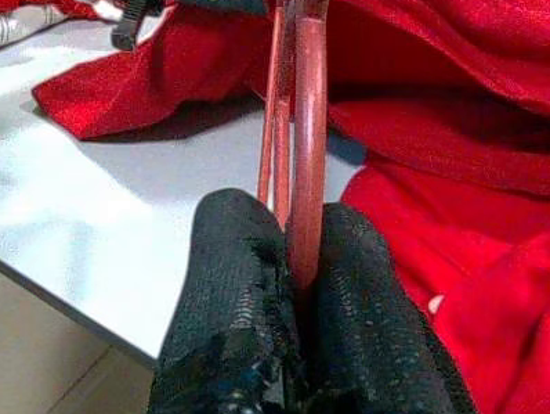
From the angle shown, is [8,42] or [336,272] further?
[8,42]

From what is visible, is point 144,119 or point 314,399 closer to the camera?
point 314,399

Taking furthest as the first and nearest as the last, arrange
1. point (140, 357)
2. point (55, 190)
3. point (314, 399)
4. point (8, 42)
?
point (8, 42) → point (55, 190) → point (140, 357) → point (314, 399)

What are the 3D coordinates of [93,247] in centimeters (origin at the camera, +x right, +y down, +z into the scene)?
(-10.4, 2.3, 31.4)

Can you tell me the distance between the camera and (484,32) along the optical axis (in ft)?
0.92

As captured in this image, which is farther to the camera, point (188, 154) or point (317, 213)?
point (188, 154)

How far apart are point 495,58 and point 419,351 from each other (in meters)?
0.26

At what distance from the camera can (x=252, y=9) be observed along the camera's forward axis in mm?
287

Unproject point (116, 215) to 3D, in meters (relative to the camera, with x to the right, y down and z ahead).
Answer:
(-0.095, 0.005, 0.332)

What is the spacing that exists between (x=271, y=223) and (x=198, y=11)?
0.841 ft

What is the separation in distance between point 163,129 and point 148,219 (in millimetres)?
88

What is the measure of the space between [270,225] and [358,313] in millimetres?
18

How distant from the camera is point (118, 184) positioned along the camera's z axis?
35.1 centimetres

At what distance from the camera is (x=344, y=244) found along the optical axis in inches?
3.01

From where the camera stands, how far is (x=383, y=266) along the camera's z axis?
0.07 metres

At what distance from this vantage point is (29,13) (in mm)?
505

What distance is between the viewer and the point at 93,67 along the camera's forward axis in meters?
0.41

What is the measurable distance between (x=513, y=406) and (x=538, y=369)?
0.02 m

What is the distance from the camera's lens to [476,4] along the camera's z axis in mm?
274

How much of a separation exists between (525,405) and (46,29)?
0.51 metres

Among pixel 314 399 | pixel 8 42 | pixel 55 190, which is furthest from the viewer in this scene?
pixel 8 42

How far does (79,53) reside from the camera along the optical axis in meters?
0.49

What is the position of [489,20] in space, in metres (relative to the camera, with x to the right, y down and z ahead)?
(0.104, -0.091, 0.276)
